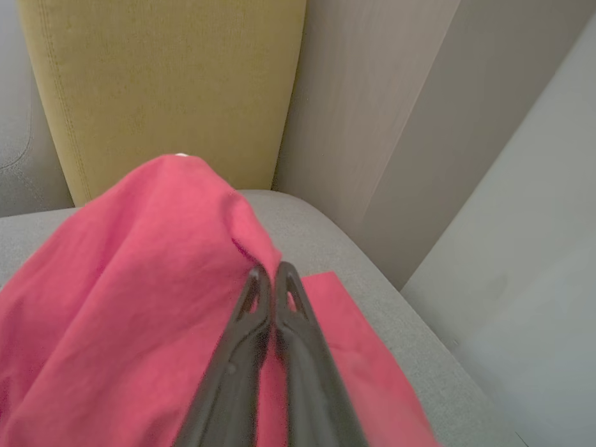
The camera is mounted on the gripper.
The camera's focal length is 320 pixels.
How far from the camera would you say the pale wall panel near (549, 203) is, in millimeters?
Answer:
roughly 404 mm
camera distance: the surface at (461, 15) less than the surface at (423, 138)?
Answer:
yep
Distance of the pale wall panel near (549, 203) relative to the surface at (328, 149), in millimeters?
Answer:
roughly 279 mm
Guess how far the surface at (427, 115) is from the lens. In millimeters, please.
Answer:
roughly 346 mm
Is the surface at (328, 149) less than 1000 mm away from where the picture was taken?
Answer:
yep
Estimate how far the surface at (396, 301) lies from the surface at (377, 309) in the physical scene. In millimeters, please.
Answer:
roughly 27 mm
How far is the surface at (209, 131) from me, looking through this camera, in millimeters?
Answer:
roughly 396 mm
